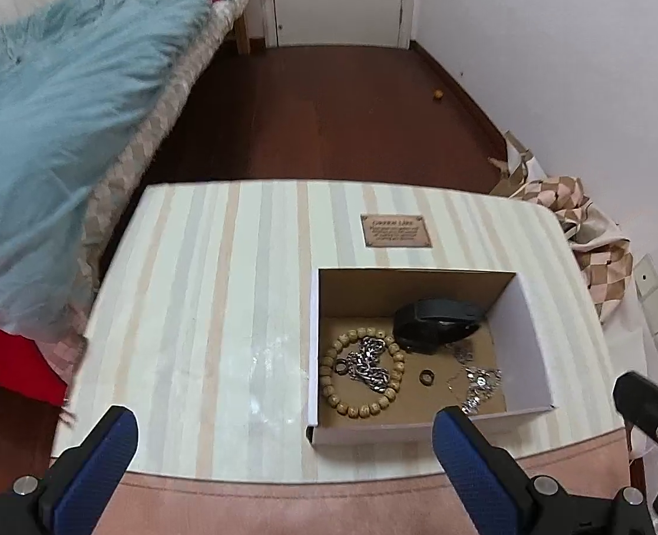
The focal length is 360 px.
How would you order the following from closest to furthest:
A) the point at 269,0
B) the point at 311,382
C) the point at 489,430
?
the point at 311,382
the point at 489,430
the point at 269,0

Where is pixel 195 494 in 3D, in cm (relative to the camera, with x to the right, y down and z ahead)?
(-9.8, 17.2, 22.3)

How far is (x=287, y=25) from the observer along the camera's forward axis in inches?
75.39

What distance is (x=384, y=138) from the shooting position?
133.0cm

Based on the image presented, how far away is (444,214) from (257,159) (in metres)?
0.925

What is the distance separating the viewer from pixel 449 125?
1.442 metres

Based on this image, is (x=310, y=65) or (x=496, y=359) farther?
(x=310, y=65)

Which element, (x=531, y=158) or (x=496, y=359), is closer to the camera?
(x=496, y=359)

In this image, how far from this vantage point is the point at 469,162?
4.187 ft

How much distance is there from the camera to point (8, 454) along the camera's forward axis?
529mm

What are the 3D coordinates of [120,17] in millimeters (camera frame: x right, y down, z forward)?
(-584, -781, 763)

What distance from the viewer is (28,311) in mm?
282

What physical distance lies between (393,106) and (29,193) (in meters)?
1.515

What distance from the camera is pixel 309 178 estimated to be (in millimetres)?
1149

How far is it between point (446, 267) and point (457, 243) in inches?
1.58

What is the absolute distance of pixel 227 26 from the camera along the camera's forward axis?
3.758 feet

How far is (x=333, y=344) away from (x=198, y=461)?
150 millimetres

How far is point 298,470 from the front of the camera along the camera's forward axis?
0.796 feet

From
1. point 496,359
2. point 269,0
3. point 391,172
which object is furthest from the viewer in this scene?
point 269,0

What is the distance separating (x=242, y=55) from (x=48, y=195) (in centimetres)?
203.8

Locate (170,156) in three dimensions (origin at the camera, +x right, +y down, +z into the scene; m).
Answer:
(-0.576, -0.429, 1.217)

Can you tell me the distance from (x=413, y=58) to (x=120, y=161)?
6.806ft

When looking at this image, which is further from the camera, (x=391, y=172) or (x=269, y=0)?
(x=269, y=0)
